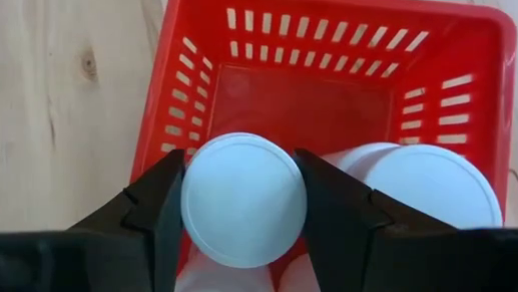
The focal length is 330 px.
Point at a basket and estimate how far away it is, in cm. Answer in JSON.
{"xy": [195, 63], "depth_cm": 13.9}
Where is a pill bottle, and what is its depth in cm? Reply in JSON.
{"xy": [244, 199], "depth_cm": 8.7}
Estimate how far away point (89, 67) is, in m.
0.180
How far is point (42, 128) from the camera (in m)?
0.178
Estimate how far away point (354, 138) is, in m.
0.156
